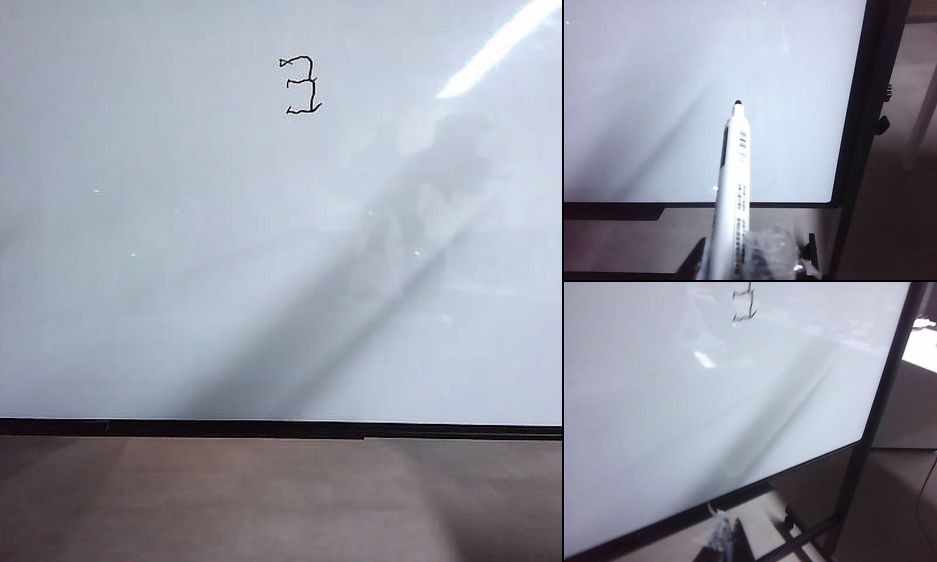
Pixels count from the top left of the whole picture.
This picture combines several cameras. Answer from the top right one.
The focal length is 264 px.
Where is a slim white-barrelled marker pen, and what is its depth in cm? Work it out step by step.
Location: (734, 187)
Opposite edges: (717, 189), (749, 194)
Apparent size = sqrt((749 - 717)^2 + (194 - 189)^2) = 32 px
True size ≈ 1.4 cm
Depth = focal length * true size / apparent size = 264 * 1.4 / 32 = 11.5 cm
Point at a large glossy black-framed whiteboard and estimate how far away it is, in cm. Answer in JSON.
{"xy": [681, 87], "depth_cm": 33.9}
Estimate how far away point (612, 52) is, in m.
0.313
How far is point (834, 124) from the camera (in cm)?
36.4
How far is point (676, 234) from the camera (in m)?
1.265
